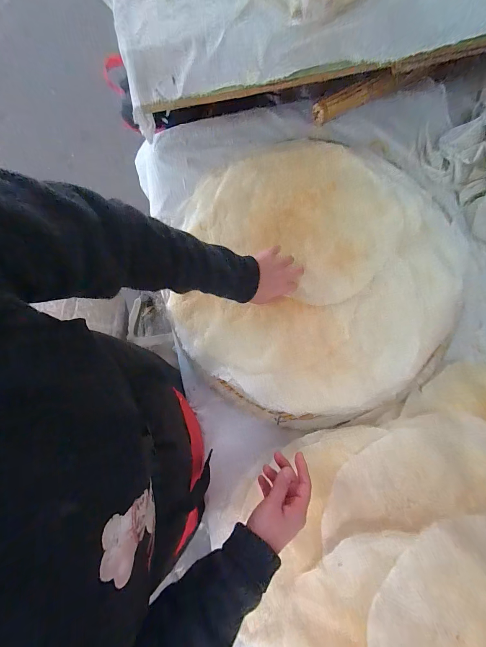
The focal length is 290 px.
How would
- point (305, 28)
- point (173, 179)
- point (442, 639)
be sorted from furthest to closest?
point (173, 179) → point (305, 28) → point (442, 639)

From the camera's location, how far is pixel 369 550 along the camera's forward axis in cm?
42.5

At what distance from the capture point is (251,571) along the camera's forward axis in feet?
1.017

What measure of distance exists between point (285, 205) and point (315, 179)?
0.085m

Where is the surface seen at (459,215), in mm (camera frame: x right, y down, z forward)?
(439, -219, 586)

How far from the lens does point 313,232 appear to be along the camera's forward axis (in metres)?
0.569

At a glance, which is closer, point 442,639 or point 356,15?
point 442,639

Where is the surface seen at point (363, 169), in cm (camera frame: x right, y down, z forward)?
(24.5, -31.6, 59.2)

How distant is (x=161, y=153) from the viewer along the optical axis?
662mm

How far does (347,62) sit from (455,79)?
14.08 inches

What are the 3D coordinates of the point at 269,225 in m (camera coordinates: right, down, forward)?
(0.053, -0.195, 0.573)

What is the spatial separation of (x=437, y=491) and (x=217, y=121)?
0.862m

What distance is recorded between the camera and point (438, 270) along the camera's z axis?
528 mm

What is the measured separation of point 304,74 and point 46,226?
532 mm

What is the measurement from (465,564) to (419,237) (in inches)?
20.48

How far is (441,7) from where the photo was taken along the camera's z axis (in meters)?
0.501

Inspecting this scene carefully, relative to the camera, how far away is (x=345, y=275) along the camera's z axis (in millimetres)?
539

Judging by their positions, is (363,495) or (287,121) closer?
(363,495)

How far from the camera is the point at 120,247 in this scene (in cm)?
29.0

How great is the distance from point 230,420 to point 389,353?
12.17 inches

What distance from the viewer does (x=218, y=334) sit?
548 mm

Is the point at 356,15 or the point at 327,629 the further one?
the point at 356,15

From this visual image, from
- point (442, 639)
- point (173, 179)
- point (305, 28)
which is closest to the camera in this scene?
point (442, 639)
